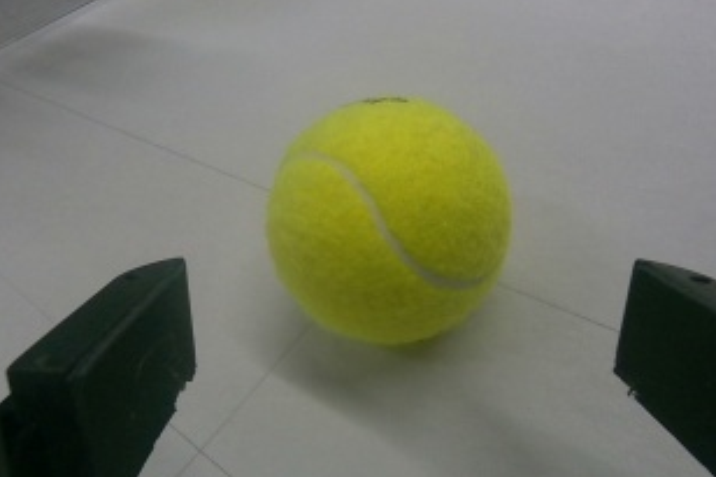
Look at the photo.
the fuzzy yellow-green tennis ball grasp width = 5.9 centimetres
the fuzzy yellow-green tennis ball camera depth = 11.1 centimetres
